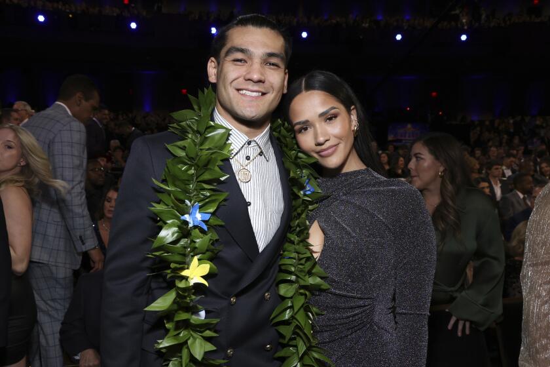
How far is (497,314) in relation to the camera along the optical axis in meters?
2.48

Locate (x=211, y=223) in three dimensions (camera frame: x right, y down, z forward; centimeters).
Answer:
(-16, 10, 144)

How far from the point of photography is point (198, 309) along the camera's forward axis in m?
1.41

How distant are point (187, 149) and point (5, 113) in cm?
396

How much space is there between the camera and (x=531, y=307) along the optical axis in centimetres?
119

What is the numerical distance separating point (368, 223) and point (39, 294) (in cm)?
216

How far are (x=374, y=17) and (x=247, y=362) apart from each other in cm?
1802

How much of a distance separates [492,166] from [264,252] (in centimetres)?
611

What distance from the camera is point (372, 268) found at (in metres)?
1.60

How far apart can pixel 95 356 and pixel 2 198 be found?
0.80 metres

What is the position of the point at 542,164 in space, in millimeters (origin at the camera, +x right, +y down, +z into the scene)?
(3120, -218, 6559)

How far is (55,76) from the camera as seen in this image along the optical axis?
16188 mm

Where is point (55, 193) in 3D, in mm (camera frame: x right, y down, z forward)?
(-1234, 57, 3158)

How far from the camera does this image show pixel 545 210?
47.7 inches

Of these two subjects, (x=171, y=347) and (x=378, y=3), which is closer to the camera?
(x=171, y=347)

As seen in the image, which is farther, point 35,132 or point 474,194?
point 35,132

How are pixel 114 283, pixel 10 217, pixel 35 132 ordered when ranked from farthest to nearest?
1. pixel 35 132
2. pixel 10 217
3. pixel 114 283

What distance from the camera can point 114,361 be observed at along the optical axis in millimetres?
1394

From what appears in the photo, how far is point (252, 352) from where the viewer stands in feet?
4.84

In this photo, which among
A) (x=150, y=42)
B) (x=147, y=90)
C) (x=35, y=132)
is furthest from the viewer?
(x=147, y=90)

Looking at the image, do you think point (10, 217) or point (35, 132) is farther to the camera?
point (35, 132)

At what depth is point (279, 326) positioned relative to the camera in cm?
153

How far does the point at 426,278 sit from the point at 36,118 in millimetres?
2634
